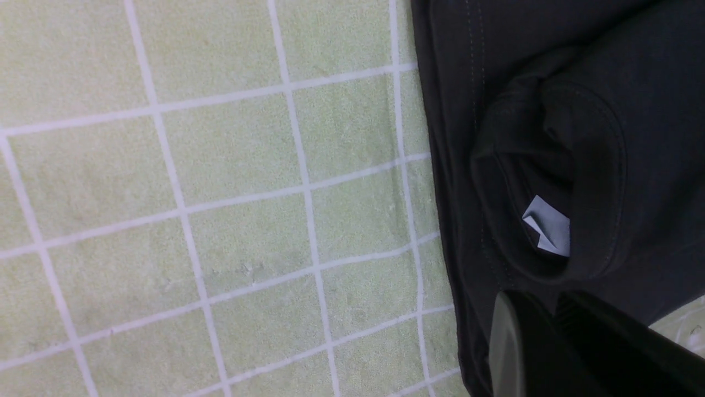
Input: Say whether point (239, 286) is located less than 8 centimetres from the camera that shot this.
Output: No.
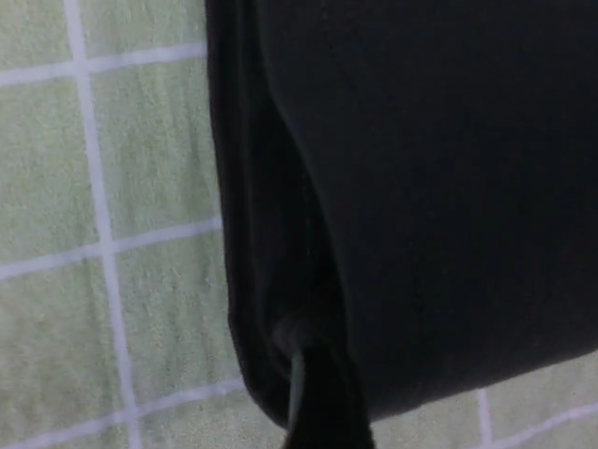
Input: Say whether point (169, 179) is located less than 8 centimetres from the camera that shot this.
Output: No.
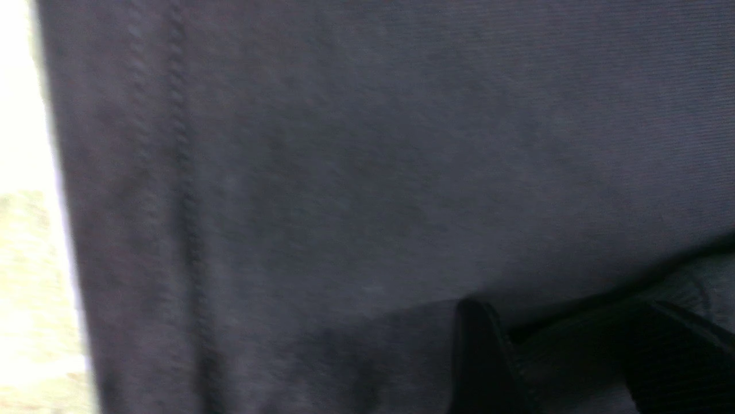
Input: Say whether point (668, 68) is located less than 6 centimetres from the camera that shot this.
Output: No.
